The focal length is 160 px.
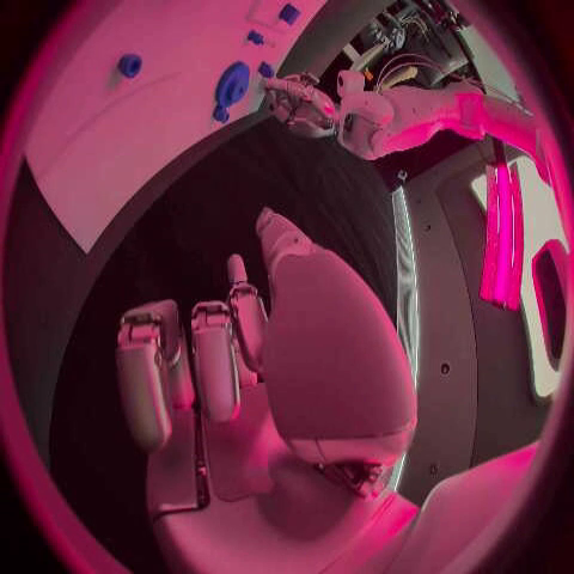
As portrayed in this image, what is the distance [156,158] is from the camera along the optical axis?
13.6cm

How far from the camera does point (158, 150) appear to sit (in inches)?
5.16

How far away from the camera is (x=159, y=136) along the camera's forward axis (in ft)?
0.390

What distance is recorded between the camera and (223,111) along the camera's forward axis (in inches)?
6.86

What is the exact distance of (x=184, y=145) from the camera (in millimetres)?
171

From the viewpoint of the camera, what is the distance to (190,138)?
0.172 m
